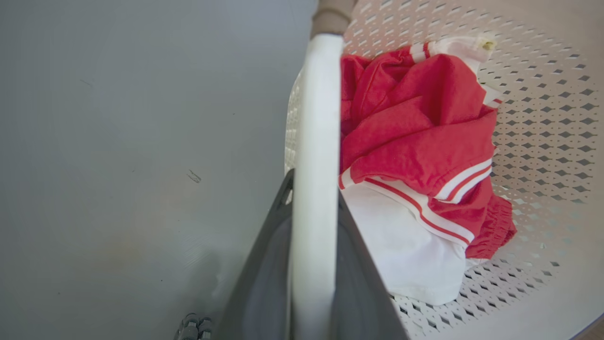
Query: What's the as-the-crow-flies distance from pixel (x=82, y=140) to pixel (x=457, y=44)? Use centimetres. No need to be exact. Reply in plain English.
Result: I'd say 44 centimetres.
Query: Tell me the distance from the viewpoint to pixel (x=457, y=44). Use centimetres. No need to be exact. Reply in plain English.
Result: Roughly 16 centimetres.
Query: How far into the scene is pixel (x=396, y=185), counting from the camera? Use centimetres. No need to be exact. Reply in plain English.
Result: Maybe 15 centimetres.
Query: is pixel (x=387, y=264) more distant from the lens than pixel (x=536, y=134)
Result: nope
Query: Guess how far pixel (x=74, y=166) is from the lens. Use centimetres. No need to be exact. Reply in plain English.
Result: That's 30 centimetres.
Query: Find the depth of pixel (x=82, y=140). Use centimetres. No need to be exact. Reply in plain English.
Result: 30 centimetres, roughly.
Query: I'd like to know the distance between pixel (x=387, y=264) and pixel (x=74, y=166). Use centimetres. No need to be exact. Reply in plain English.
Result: Close to 40 centimetres.
